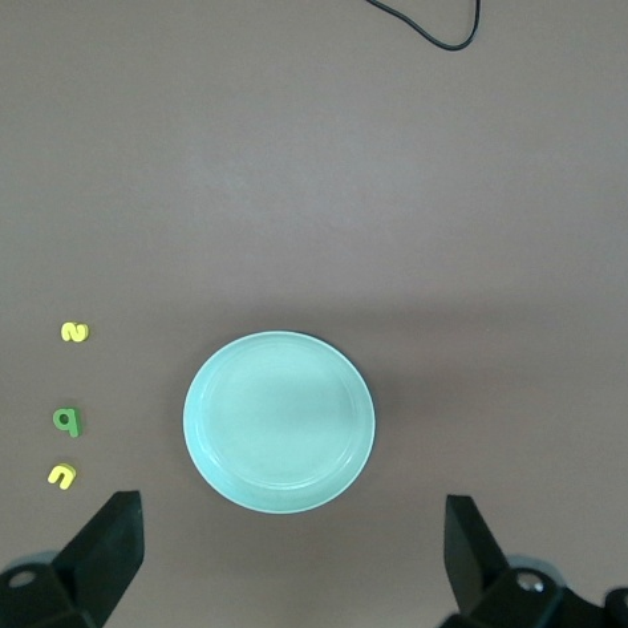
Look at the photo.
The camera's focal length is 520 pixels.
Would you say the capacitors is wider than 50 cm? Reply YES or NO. I'd need a view that shows the capacitors, and this one doesn't.
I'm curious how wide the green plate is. 19.9 cm
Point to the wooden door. I don't see a wooden door.
